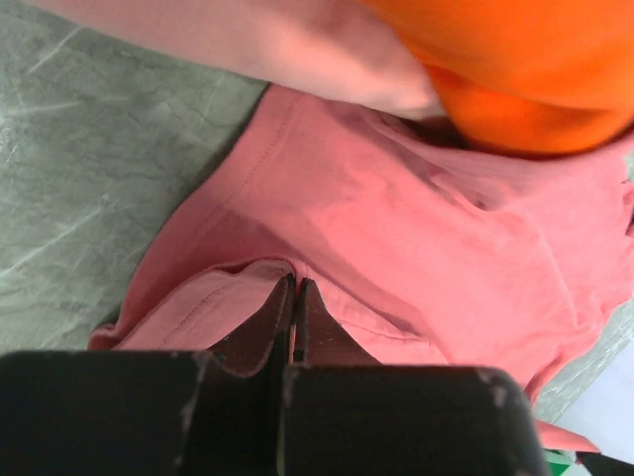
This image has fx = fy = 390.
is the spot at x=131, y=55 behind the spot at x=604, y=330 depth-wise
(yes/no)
no
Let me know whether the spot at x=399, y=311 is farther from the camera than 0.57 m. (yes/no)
no
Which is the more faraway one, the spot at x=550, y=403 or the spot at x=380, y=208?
It would be the spot at x=550, y=403.
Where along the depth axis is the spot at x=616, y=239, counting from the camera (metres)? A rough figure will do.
It's roughly 0.44 m from the lens.
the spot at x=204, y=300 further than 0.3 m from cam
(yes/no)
no
